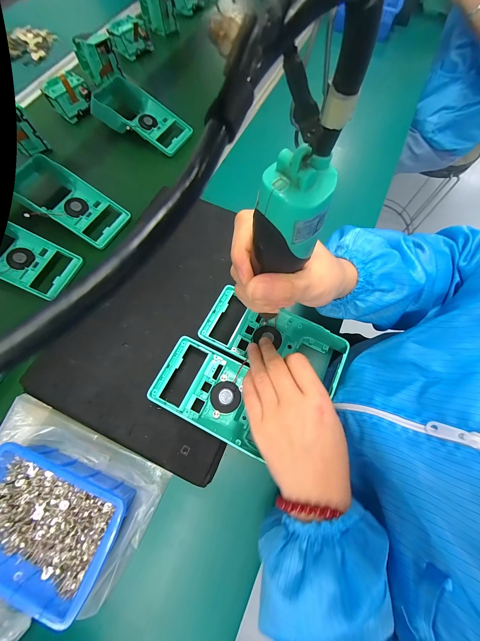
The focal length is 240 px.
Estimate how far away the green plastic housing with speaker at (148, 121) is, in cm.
47.1
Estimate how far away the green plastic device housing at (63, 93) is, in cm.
48.4
